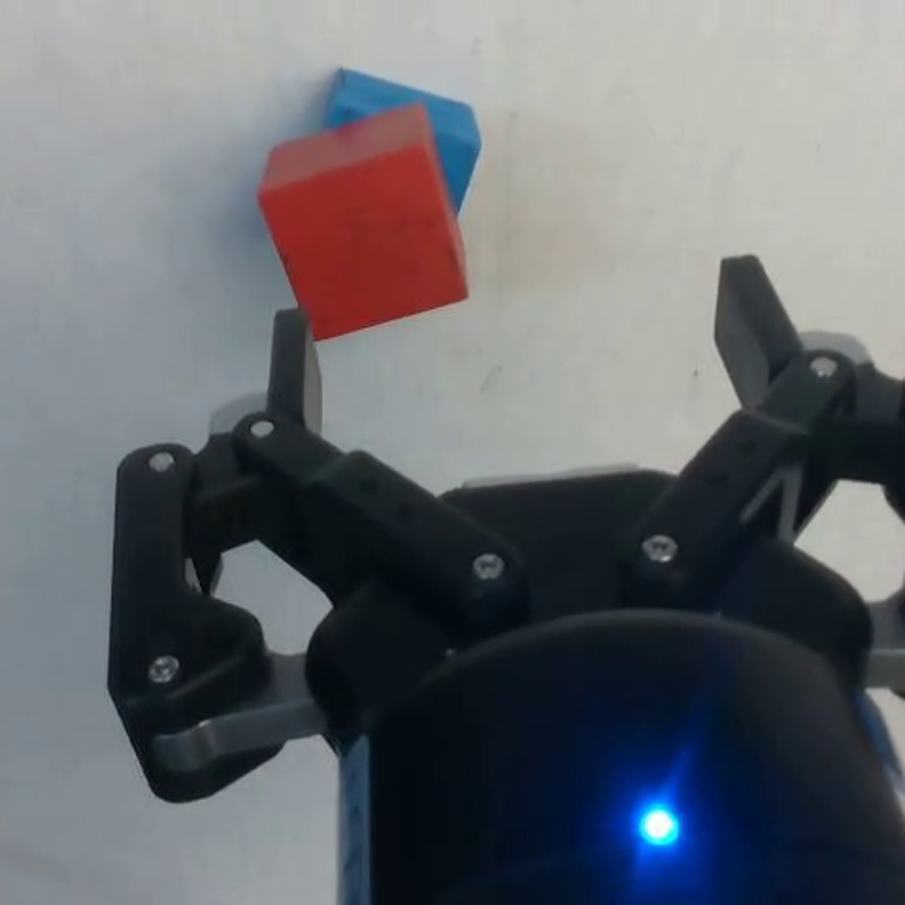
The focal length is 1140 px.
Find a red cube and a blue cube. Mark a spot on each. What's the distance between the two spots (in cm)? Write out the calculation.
Red cube: at (362, 219), depth ≈ 32.4 cm
Blue cube: at (457, 140), depth ≈ 36.3 cm
Gap across the image ≈ 4.4 cm
Depth gap = 36.3 − 32.4 = 3.9 cm
Straight-line distance = √(gap across the image² + depth gap²) = √(4.4² + 3.9²) = 5.9 cm
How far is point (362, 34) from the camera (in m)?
0.394
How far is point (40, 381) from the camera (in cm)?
46.7
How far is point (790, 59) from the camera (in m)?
0.397
